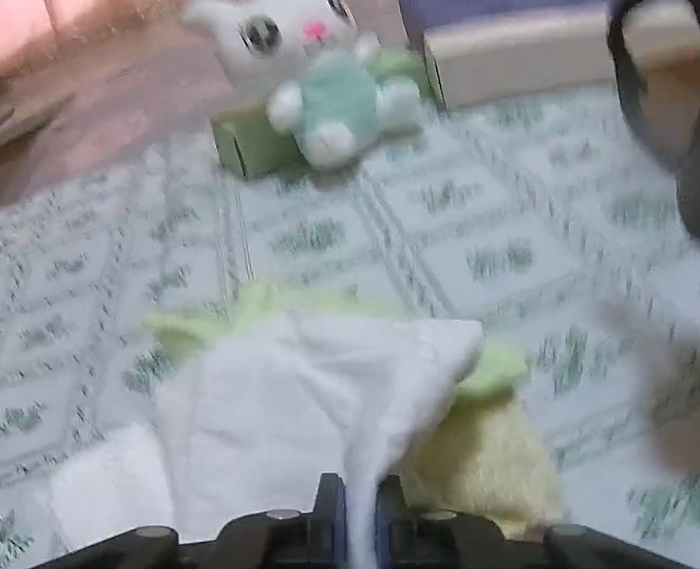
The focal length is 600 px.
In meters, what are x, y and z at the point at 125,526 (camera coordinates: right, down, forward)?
(-0.082, 0.086, 0.192)

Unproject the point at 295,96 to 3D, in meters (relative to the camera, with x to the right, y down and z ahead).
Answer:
(-0.041, -0.142, 0.433)

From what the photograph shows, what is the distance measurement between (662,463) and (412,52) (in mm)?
420

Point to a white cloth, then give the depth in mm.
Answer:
[296,411], 173 mm

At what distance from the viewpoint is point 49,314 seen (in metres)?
0.402

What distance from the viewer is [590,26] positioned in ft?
1.485

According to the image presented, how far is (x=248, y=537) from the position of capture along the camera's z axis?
9.2cm

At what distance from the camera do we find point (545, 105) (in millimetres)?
475

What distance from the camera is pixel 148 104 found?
790 millimetres

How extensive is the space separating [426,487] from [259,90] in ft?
1.106

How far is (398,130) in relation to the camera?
499mm

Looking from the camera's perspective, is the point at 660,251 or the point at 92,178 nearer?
the point at 660,251

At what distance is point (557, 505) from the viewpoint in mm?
199

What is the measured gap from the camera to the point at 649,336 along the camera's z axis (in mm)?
256

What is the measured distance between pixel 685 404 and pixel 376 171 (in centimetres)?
29.1

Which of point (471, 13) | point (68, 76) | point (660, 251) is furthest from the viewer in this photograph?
point (68, 76)

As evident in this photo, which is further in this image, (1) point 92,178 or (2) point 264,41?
(1) point 92,178

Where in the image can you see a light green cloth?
[491, 372]

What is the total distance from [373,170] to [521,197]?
0.123 m
